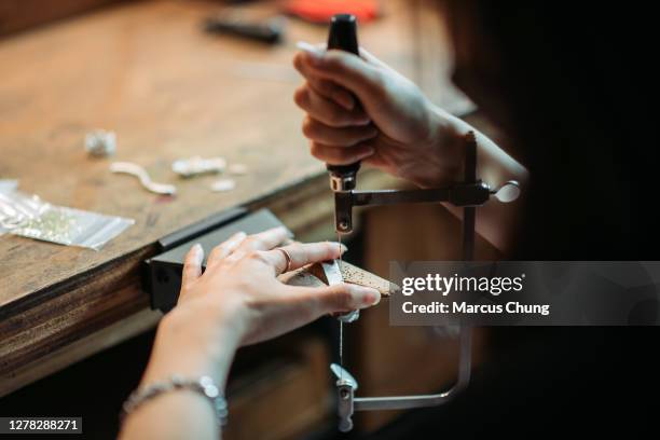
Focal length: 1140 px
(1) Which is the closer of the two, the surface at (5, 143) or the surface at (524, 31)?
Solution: The surface at (524, 31).
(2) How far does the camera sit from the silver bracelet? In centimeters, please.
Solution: 67.6 cm.
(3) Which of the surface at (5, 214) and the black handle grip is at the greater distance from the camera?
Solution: The surface at (5, 214).
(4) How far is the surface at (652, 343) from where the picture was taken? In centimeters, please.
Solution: 70.5 cm.
